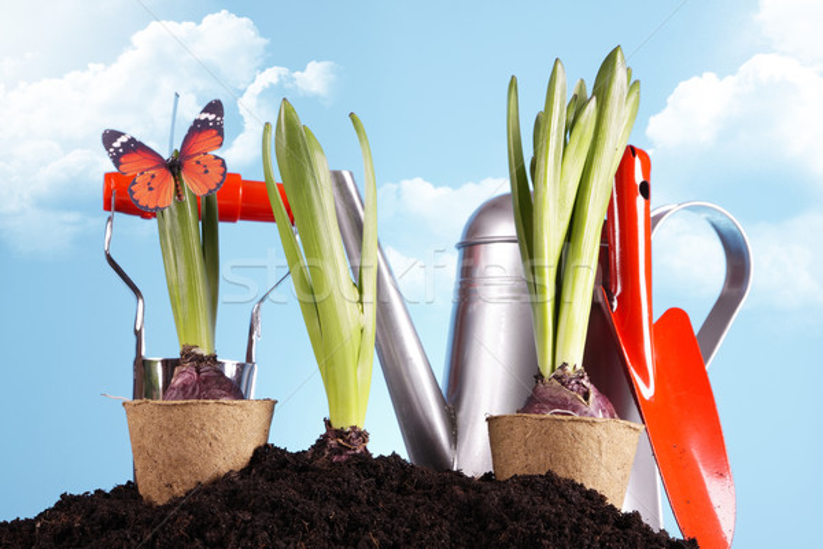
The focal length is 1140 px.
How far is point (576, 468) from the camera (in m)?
0.57
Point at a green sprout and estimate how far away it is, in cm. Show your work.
Location: (568, 201)
Opposite edges: (546, 376), (617, 47)
Size in pixels = √((617 − 546)² + (376 − 47)²) = 337 px
Physical size ≈ 18.2 cm
Depth = focal length × physical size / size in pixels = 1140 × 18.2 / 337 = 61.6 cm
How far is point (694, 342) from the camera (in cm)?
67.8
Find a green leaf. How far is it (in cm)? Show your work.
Location: (590, 209)
Opposite edges: (565, 363), (617, 47)
Size in pixels = √((617 − 565)² + (363 − 47)²) = 320 px
Physical size ≈ 17.3 cm
Depth = focal length × physical size / size in pixels = 1140 × 17.3 / 320 = 61.6 cm
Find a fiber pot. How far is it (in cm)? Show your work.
Location: (192, 442)
Opposite edges: (133, 457), (270, 419)
Size in pixels = √((270 − 133)² + (457 − 419)²) = 142 px
Physical size ≈ 7.0 cm
Depth = focal length × physical size / size in pixels = 1140 × 7.0 / 142 = 56.2 cm
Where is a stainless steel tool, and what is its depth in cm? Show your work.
Location: (165, 367)
Opposite edges: (104, 251), (253, 394)
Size in pixels = √((253 − 104)² + (394 − 251)²) = 207 px
Physical size ≈ 11.2 cm
Depth = focal length × physical size / size in pixels = 1140 × 11.2 / 207 = 61.7 cm
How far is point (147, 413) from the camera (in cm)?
56.4
